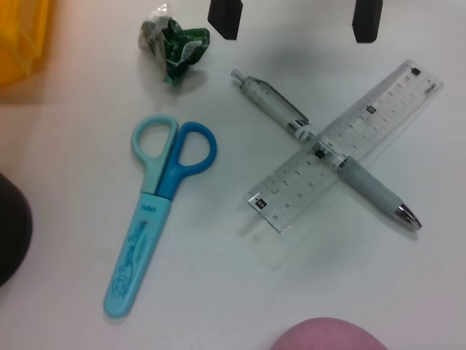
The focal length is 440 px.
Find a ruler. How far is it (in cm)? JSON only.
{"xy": [295, 186], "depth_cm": 25.2}
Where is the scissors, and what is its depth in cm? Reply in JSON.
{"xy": [164, 174], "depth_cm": 26.5}
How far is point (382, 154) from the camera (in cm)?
27.6
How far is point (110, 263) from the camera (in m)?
0.25
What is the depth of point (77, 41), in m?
0.31
